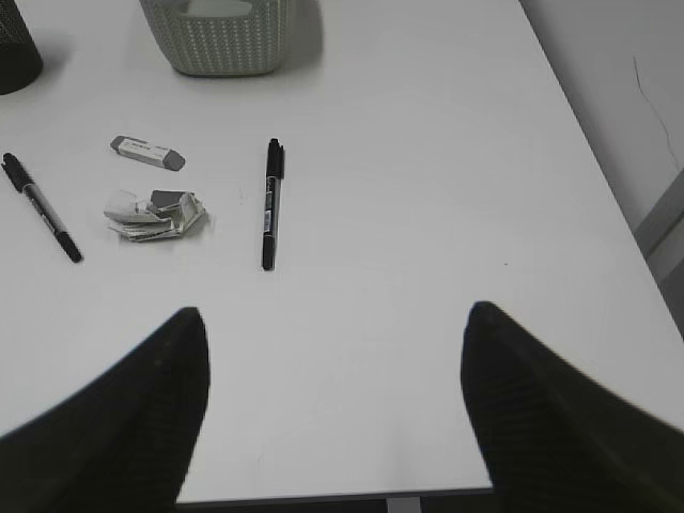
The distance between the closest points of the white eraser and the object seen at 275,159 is 73 millimeters.
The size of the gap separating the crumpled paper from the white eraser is 54 millimeters.
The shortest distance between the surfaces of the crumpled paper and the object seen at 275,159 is 44 millimeters.
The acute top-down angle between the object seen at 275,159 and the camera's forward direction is 4 degrees.
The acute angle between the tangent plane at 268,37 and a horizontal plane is 82 degrees.
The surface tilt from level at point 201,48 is 83 degrees.
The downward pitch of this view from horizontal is 55 degrees.
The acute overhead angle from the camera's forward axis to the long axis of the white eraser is 72 degrees.
